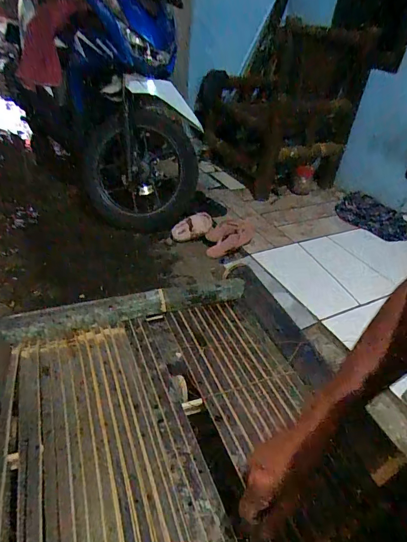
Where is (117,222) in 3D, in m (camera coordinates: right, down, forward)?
(-0.360, -0.204, 1.548)

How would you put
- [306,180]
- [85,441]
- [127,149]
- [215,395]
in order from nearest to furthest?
[85,441] → [215,395] → [127,149] → [306,180]

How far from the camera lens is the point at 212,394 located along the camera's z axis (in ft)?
1.943

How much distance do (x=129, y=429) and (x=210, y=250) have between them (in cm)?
106.9

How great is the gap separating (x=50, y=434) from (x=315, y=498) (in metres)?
0.365

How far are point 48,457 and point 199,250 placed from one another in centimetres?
111.2

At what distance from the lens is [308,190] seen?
1.979 m

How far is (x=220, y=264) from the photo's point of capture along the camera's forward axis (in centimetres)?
148.4

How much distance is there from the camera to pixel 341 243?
1648mm

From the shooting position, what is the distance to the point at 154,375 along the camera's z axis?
2.042ft

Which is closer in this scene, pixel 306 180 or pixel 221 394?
pixel 221 394

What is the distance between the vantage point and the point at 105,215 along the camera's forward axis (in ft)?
4.927

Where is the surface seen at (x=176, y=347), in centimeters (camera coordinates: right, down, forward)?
(-4.8, 13.9, 67.2)

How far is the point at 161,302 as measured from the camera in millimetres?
748

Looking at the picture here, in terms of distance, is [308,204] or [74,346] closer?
[74,346]

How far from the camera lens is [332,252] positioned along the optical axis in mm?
1631

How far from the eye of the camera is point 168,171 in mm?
1722

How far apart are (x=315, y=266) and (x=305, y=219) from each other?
0.289 metres

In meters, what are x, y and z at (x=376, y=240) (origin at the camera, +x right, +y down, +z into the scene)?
(0.774, -0.139, 1.660)

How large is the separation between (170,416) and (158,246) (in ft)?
3.415

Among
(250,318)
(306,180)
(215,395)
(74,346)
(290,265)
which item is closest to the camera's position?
(215,395)

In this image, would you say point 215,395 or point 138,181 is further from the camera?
point 138,181

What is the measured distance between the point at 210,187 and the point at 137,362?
1418mm
